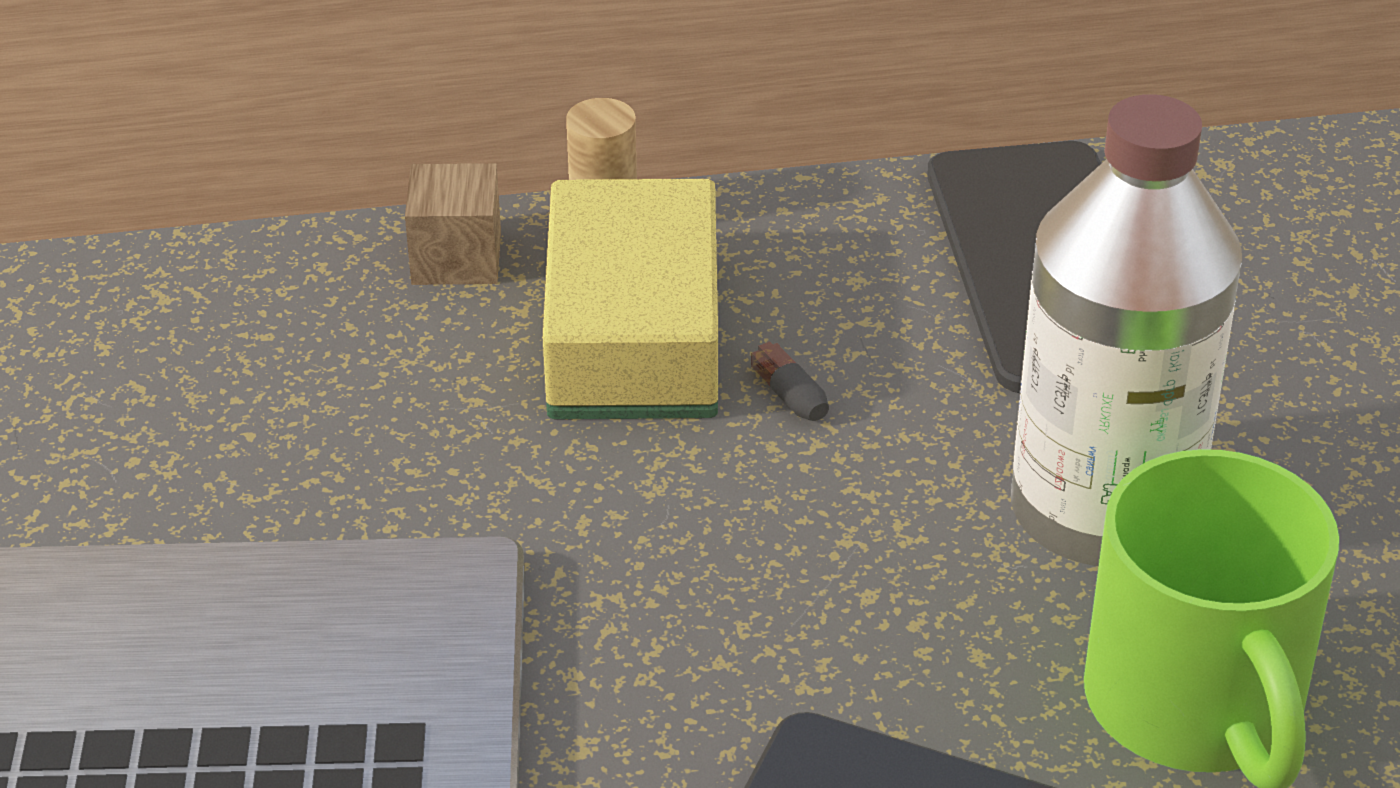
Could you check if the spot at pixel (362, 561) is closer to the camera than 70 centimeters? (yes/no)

no

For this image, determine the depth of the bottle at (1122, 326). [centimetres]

87.9

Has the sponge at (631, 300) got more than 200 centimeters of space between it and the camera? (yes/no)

no

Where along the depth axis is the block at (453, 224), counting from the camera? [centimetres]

105.2

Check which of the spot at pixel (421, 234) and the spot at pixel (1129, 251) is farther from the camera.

spot at pixel (421, 234)

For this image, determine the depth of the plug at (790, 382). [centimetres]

100.9

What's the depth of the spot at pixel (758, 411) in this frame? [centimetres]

101.4

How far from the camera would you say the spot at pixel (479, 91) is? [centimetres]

149.5

